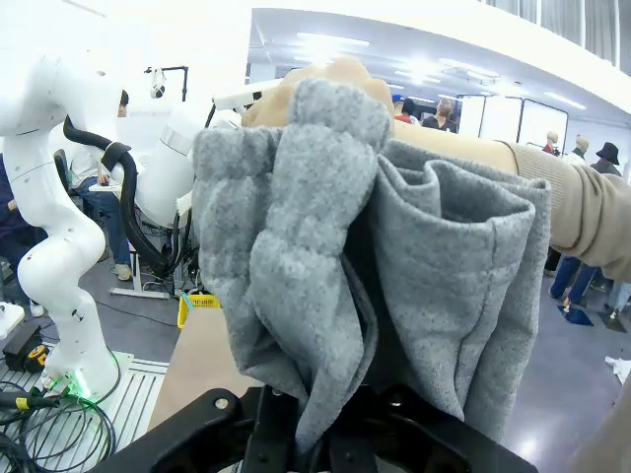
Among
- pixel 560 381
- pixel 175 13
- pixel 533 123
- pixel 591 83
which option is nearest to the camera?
pixel 560 381

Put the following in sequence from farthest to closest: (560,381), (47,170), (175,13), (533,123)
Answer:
(533,123)
(175,13)
(560,381)
(47,170)

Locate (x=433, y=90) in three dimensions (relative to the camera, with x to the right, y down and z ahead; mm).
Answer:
(2428, -3268, 6643)

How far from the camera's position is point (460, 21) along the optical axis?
11.139 feet

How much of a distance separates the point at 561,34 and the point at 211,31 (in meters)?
4.475

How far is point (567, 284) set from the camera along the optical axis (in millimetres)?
2832

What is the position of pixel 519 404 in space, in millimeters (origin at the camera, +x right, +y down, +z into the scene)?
(1171, 899, 1695)

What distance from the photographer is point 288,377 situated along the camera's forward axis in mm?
99

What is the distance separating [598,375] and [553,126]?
4.234m

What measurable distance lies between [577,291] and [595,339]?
54.5 centimetres

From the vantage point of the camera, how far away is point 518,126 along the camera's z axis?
4566 millimetres

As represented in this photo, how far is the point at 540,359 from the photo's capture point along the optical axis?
208.3 centimetres

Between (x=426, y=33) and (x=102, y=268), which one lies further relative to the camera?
(x=426, y=33)

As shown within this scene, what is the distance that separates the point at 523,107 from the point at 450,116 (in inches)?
58.92

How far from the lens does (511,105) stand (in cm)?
469.5

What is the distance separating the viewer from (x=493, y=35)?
345.8 cm

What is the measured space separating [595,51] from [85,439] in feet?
20.114

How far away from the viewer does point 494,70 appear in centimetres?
446.2

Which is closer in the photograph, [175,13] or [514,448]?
[514,448]

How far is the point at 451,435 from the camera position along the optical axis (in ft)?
0.279

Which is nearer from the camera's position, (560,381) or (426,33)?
(560,381)

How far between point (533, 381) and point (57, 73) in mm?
2564

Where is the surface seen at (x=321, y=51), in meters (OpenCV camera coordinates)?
(0.107, -3.390, 5.546)
